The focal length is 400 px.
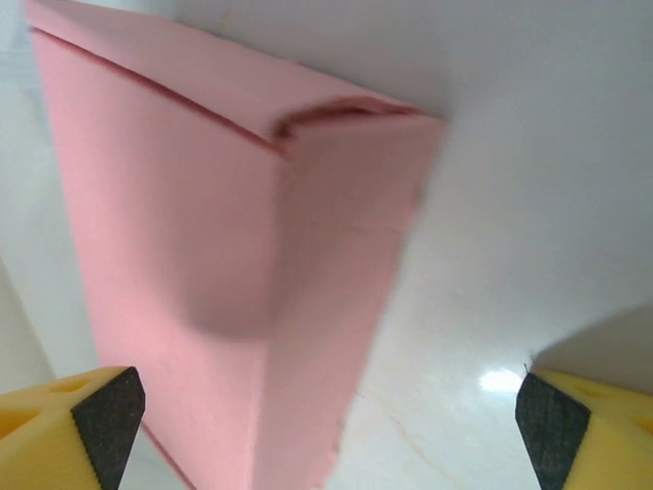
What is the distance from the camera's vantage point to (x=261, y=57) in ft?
0.345

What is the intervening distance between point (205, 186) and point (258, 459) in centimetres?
7.8

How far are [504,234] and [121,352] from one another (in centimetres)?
14.1

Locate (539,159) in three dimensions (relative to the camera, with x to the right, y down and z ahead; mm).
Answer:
(41, -16, 76)

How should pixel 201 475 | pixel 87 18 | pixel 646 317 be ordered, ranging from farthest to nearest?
pixel 201 475 → pixel 87 18 → pixel 646 317

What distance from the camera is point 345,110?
7.0 centimetres

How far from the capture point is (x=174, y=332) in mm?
110

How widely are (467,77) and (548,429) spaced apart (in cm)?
7.4

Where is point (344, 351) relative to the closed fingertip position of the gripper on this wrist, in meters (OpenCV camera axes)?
(0.004, -0.004, 0.017)

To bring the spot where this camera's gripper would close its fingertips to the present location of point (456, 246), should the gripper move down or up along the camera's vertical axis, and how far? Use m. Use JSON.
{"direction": "up", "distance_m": 0.033}

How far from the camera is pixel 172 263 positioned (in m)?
0.096

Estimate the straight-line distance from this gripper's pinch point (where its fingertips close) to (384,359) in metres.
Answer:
0.032

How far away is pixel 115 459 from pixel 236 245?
5.4 cm

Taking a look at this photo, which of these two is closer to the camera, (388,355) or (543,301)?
(543,301)

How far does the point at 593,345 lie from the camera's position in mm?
80

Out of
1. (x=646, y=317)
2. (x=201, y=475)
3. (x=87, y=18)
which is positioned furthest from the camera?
(x=201, y=475)

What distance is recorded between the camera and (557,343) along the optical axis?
85mm

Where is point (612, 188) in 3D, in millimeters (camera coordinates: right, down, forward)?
(51, -10, 70)

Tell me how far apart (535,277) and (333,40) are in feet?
0.235

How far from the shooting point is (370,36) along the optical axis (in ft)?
0.296

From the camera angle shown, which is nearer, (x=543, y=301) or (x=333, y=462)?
(x=543, y=301)

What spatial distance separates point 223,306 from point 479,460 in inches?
3.23

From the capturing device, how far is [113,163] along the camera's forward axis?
0.327 ft

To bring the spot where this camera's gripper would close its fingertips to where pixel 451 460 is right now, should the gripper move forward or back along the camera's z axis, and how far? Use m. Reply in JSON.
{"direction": "forward", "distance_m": 0.021}

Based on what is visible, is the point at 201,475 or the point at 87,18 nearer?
the point at 87,18

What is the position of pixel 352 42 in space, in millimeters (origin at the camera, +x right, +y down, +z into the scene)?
(7, -48, 94)

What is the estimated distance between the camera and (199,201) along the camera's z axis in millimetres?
79
